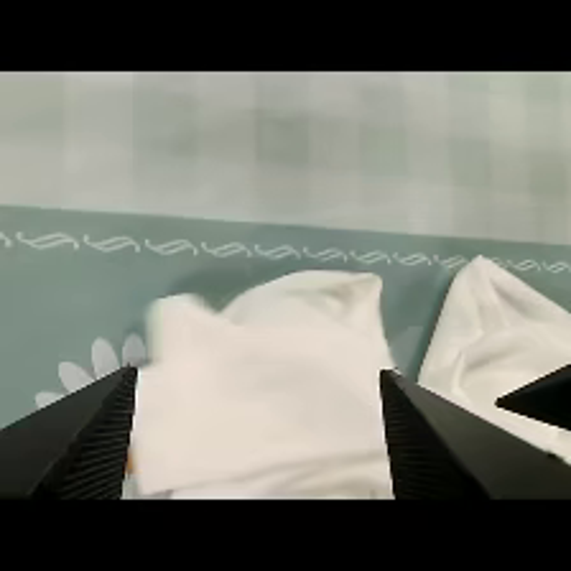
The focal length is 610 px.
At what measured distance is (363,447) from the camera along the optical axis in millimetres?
401

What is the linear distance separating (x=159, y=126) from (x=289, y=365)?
16.7 cm

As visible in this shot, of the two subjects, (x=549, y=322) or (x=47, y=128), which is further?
(x=549, y=322)

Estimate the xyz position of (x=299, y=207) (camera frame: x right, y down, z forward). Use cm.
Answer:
(2.2, -5.7, 40.1)

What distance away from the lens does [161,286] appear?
358 mm

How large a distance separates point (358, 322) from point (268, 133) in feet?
0.449

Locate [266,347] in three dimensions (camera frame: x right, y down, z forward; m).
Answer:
(0.000, 0.033, 0.380)

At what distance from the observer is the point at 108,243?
1.145 feet

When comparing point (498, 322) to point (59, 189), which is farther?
point (498, 322)

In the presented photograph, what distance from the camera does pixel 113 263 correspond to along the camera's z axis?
0.349m

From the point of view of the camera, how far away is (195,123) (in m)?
0.378

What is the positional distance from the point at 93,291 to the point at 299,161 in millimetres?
159

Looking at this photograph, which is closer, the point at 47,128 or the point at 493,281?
the point at 47,128

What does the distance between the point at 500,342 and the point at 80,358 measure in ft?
0.994

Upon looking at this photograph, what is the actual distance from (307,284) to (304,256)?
0.061 feet

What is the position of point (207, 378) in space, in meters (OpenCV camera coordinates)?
(-0.035, 0.049, 0.363)

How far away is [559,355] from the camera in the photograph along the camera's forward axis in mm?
480

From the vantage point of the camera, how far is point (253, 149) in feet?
1.287

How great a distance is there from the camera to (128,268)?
0.352 metres

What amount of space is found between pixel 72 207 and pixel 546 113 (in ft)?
1.262

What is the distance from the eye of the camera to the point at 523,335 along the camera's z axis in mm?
467
